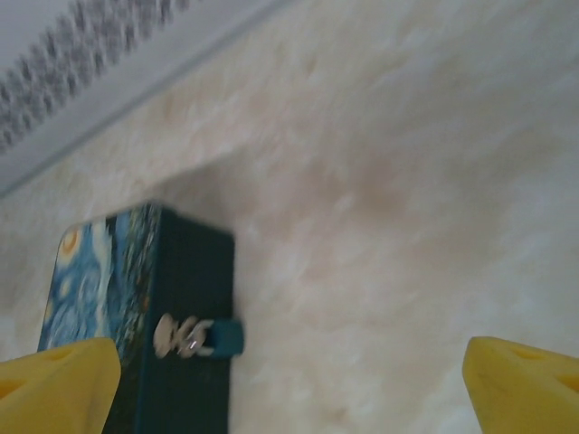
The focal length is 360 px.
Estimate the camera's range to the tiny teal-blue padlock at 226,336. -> 243 millimeters
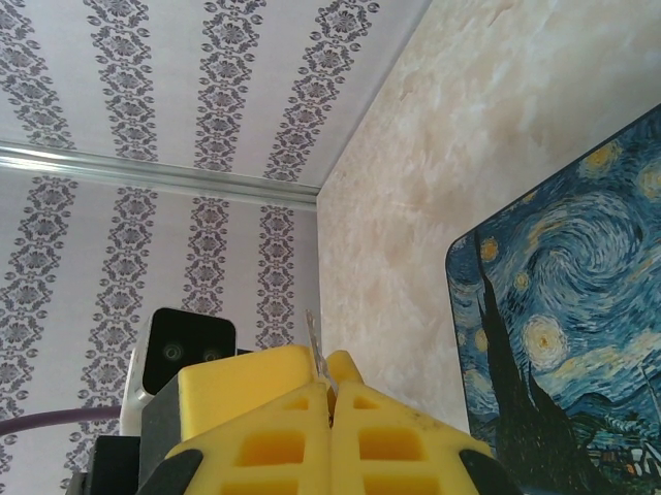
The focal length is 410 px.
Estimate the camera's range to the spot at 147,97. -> 616 millimeters
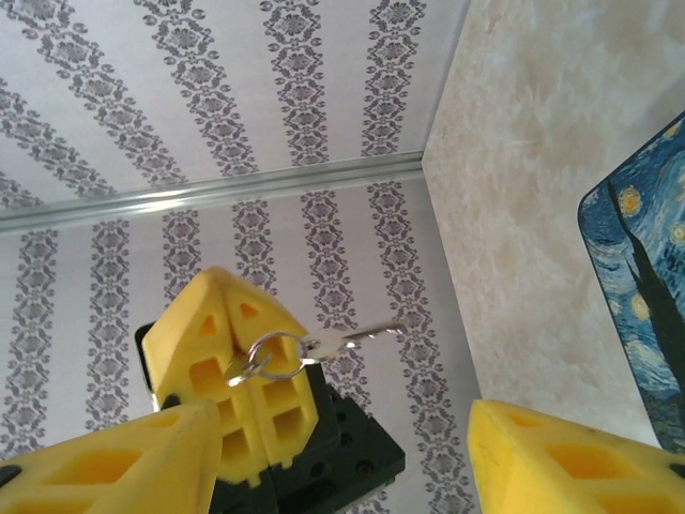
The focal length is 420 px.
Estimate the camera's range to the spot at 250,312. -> 132 millimeters
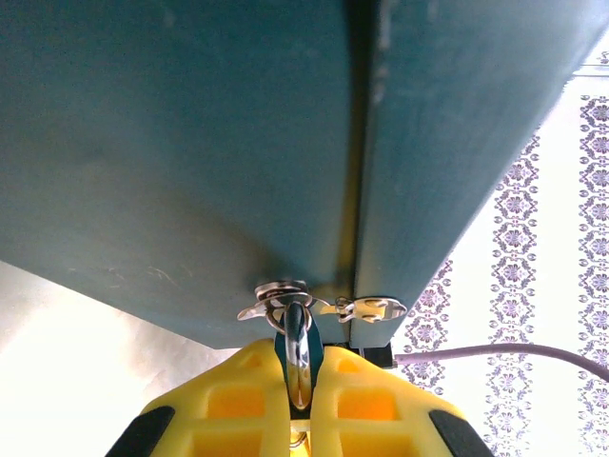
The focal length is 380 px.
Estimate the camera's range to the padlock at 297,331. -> 78 millimeters
